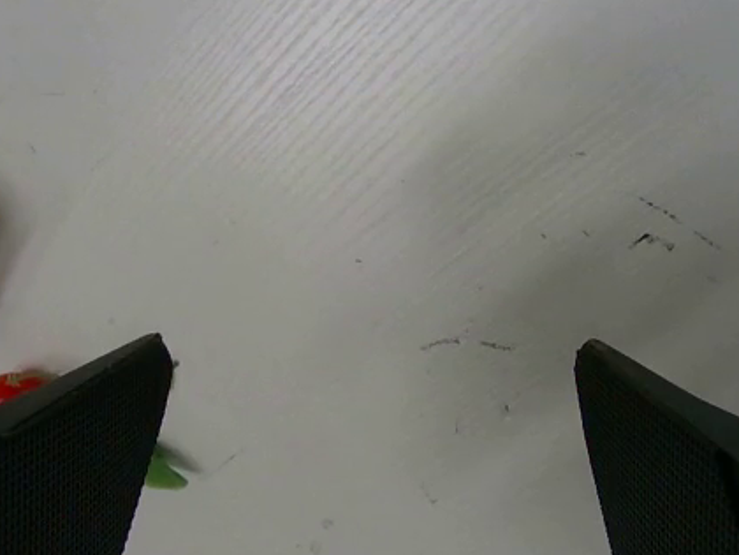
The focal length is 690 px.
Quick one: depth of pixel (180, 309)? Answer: It's roughly 297 mm from the lens.
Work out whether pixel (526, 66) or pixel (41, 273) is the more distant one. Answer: Pixel (41, 273) is more distant.
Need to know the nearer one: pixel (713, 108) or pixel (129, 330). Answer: Pixel (713, 108) is the nearer one.
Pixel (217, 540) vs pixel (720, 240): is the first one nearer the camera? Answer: No.
